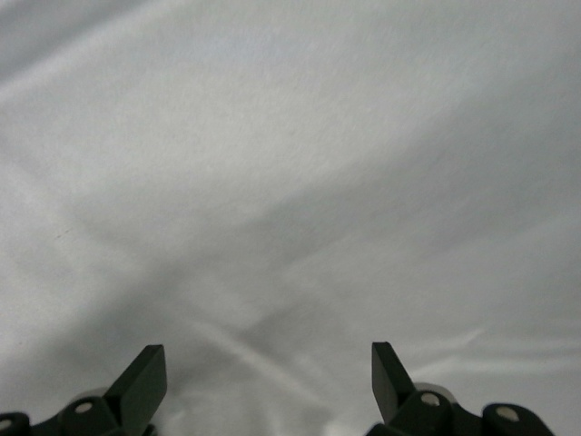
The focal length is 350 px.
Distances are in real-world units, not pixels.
range the spot at [128, 109] to the spot at [167, 397]	195 mm
measured depth of the spot at [556, 21]	207 mm
lens-to-spot at [128, 109] distance	205 mm
point-to-point distance the spot at [179, 201]–the spot at [556, 21]	251 mm
